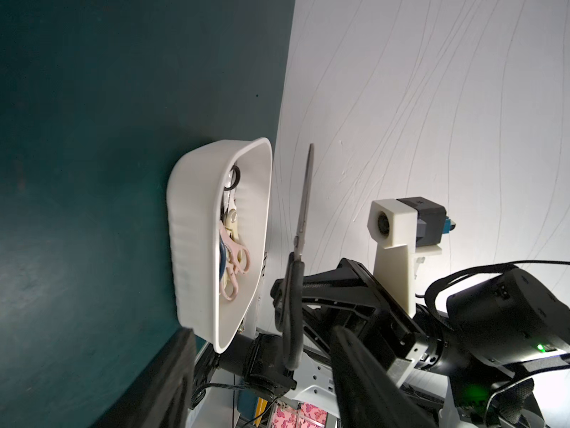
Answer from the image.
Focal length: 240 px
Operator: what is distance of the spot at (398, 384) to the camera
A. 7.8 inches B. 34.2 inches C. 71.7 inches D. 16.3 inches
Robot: A
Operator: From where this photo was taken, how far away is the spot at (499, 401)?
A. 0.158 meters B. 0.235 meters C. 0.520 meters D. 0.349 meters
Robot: B
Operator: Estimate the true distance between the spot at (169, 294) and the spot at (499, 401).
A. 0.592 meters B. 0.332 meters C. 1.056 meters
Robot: B
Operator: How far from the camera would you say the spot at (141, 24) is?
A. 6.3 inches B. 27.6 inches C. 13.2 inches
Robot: A
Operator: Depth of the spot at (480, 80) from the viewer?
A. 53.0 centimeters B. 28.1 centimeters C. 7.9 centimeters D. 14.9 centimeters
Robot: A
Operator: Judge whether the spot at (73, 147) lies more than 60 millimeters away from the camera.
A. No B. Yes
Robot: B
